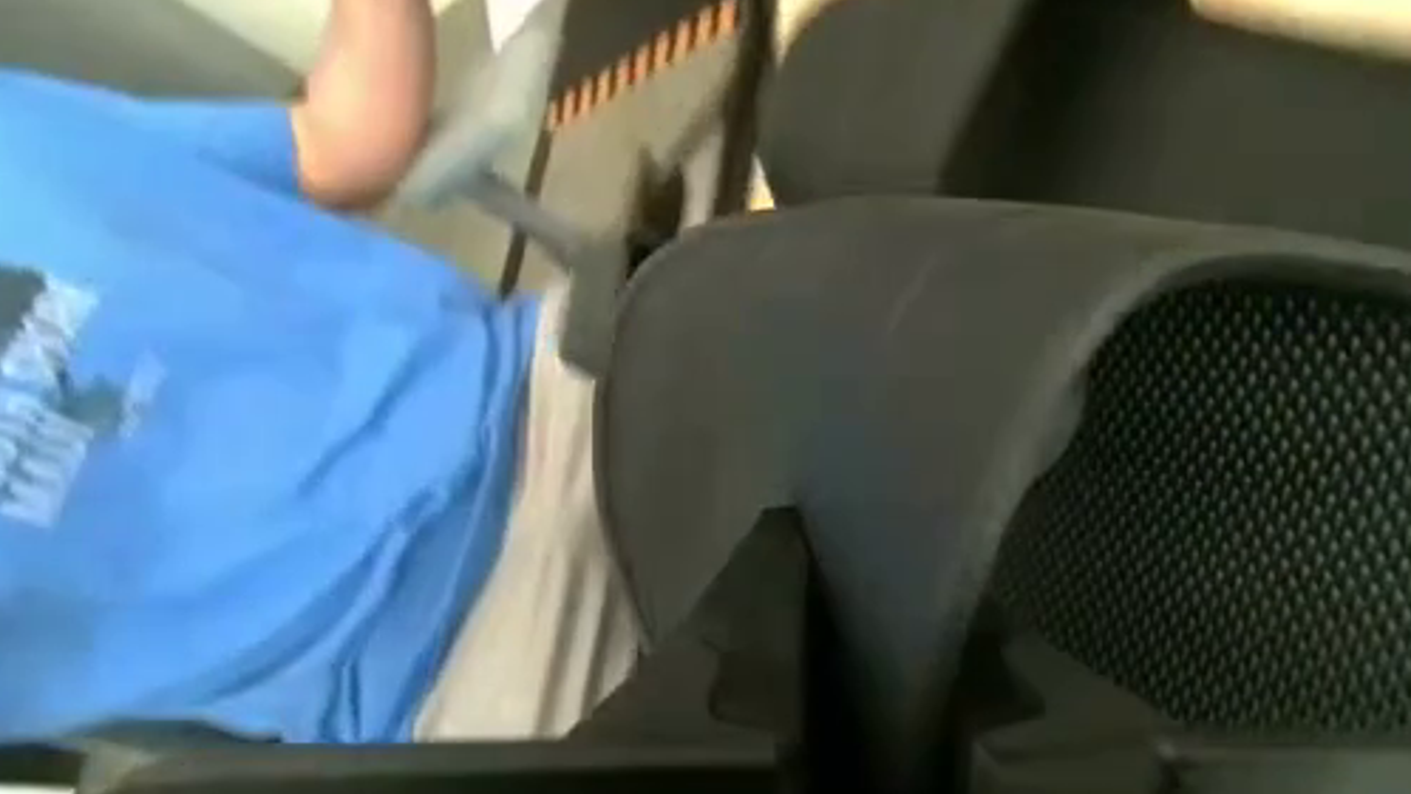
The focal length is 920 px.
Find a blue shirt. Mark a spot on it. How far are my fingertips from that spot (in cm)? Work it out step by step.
Where the fingertips would meet: at (836, 549), depth ≈ 10.9 cm
Blue shirt: at (171, 389), depth ≈ 65.6 cm
Ahead = object depth - fingertip depth = 65.6 - 10.9 = 54.7 cm
Right of the fingertips ≈ -42.5 cm
Down from the fingertips ≈ -2.0 cm
Distance = sqrt(ahead^2 + right^2 + down^2) = sqrt(54.7^2 + (-42.5)^2 + (-2.0)^2) = 69.3 cm
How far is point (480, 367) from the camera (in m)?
0.740
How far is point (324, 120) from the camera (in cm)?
69.7
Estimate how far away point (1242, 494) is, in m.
0.112
